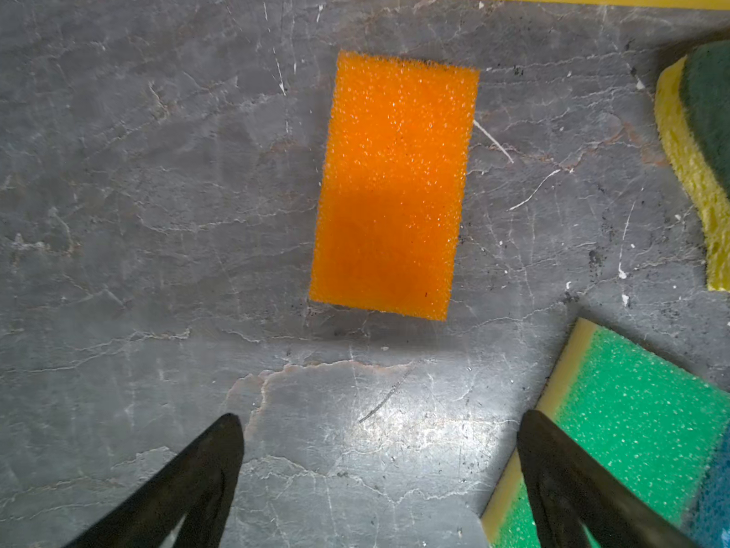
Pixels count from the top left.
Check: the orange sponge @ 393,184 nearer than 60 mm to camera? Reply YES or NO.
NO

Check: the spot at 508,508 nearer than 88 mm to camera? Reply YES or NO.
NO

Check: the spot at 182,266 nearer than 300 mm to camera? Reply YES or NO.
YES

Check: the spot at 329,439 nearer than 300 mm to camera? Reply YES or NO.
YES

Check: the spot at 268,339 nearer than 76 mm to camera? Reply YES or NO.
NO

Check: the spot at 657,188 nearer than 400 mm to camera? Reply YES or NO.
YES

